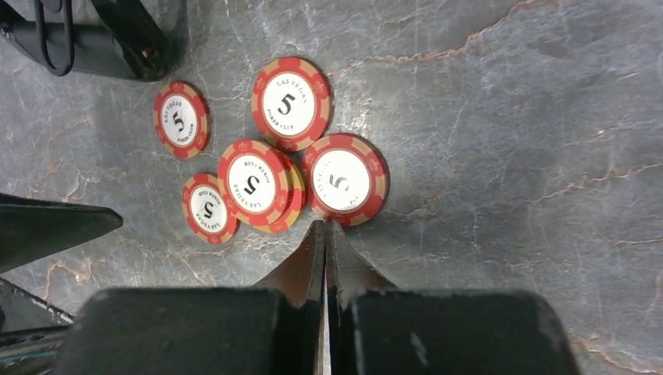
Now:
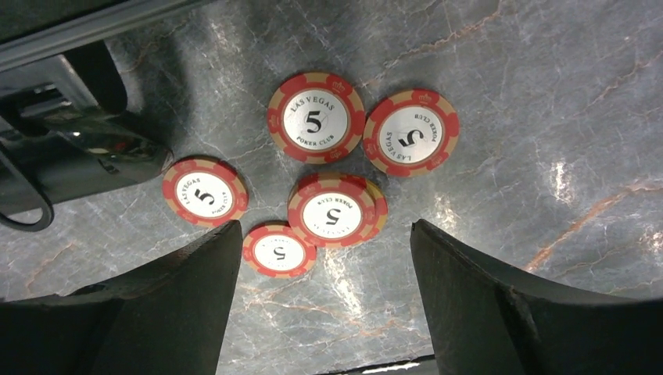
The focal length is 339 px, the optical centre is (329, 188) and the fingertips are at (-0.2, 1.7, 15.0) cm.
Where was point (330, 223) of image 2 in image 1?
[247, 191]
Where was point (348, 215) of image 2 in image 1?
[263, 189]
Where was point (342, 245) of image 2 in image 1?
[251, 224]
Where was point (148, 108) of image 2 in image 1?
[175, 29]
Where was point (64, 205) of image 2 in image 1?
[97, 85]
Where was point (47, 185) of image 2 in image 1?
[85, 46]
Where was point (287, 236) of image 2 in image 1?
[219, 195]
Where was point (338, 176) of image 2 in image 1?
[271, 146]
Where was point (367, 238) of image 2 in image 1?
[274, 228]
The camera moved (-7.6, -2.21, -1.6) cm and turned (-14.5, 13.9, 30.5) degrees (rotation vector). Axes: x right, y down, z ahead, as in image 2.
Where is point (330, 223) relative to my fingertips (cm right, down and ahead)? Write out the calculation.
In image 1: (247, 191)
Lens distortion: small
Corrected for the turn = (247, 191) rotated by (14.5, -13.9, -30.5) degrees = (146, 173)
Disparity in x = 146 - 330 = -184 px
Pixels from centre = 146 - 329 = -183 px
Depth = (focal length × move right - pixels from centre × move ahead) / disparity = (339 × (-7.6) - (-183) × (-1.6)) / (-184) = (-2576.4 - 292.8) / (-184) = -2869.2 / (-184) = 15.6 cm
Right of the camera = (x - centre x) × depth / focal length = (330 - 329) × 15.6 / 339 = 0.0 cm
Down from the camera = (y - centre y) × depth / focal length = (223 - 188) × 15.6 / 339 = 1.6 cm
Offset = (right, down, depth) - fingertips = (0.0, 1.6, 15.6) - (-0.2, 1.7, 15.0) = (0.2, -0.1, 0.6) cm
Would closing now pinch that exact spot? yes
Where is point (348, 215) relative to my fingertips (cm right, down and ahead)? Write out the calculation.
In image 1: (263, 189)
Lens distortion: small
Corrected for the turn = (263, 189) rotated by (14.5, -13.9, -30.5) degrees = (160, 162)
Disparity in x = 160 - 348 = -188 px
Pixels from centre = 160 - 329 = -169 px
Depth = (focal length × move right - pixels from centre × move ahead) / disparity = (339 × (-7.6) - (-169) × (-1.6)) / (-188) = (-2576.4 - 270.4) / (-188) = -2846.8 / (-188) = 15.1 cm
Right of the camera = (x - centre x) × depth / focal length = (348 - 329) × 15.1 / 339 = 0.8 cm
Down from the camera = (y - centre y) × depth / focal length = (215 - 188) × 15.1 / 339 = 1.2 cm
Offset = (right, down, depth) - fingertips = (0.8, 1.2, 15.1) - (-0.2, 1.7, 15.0) = (1.0, -0.5, 0.1) cm
Would closing now pinch that exact spot? maybe
